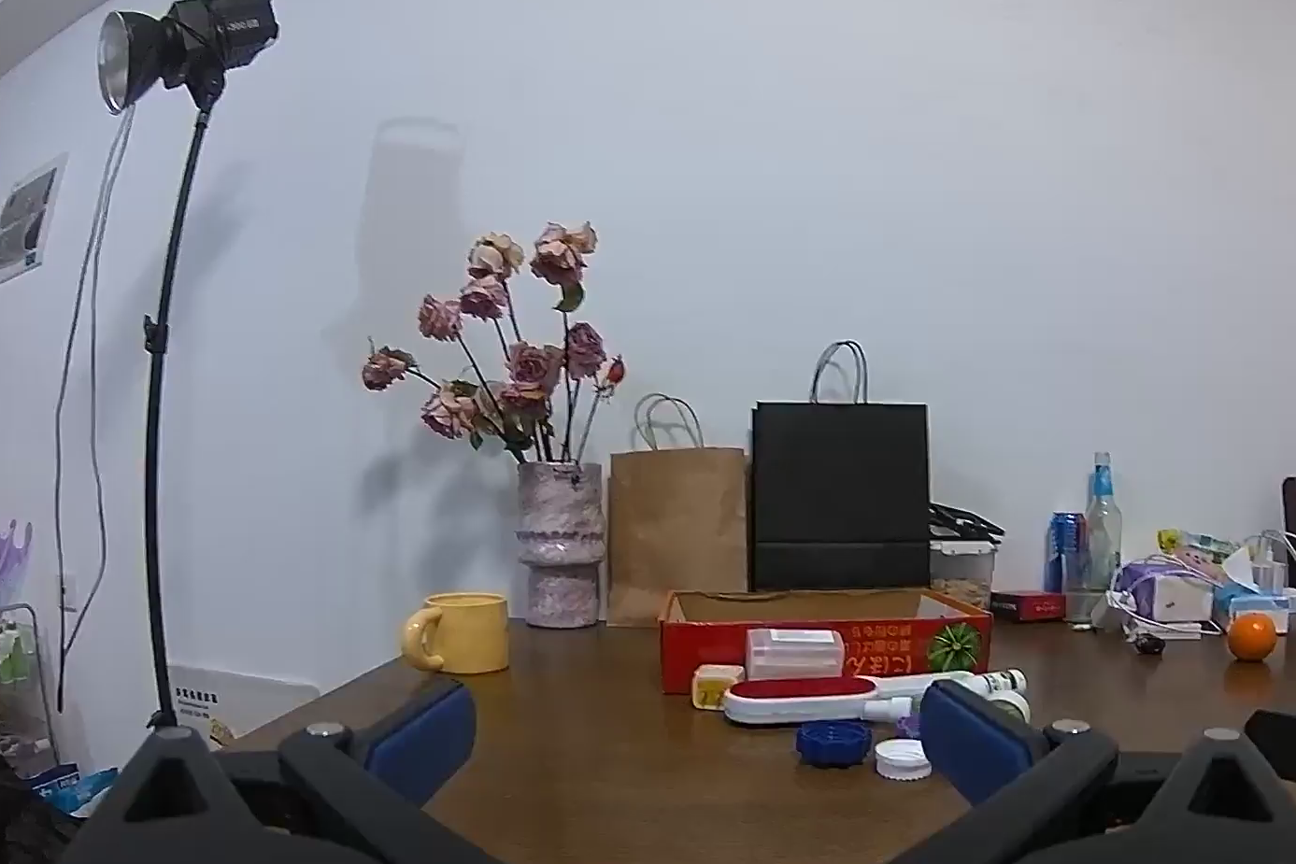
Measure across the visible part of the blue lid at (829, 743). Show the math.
Actual size ≈ 5.2 cm
Edge pixels: (795, 743), (870, 743)
Size in the image = 870 - 795 = 75 px
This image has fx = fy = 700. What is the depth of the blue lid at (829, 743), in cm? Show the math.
Distance = focal length * actual size / size in the image = 700 * 5.2 / 75 = 48.5 cm
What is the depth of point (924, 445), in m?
0.962
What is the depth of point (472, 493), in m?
1.103
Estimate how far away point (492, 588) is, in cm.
110.4
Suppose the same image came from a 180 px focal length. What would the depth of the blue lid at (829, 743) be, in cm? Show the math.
Distance = focal length * actual size / size in the image = 180 * 5.2 / 75 = 12.5 cm
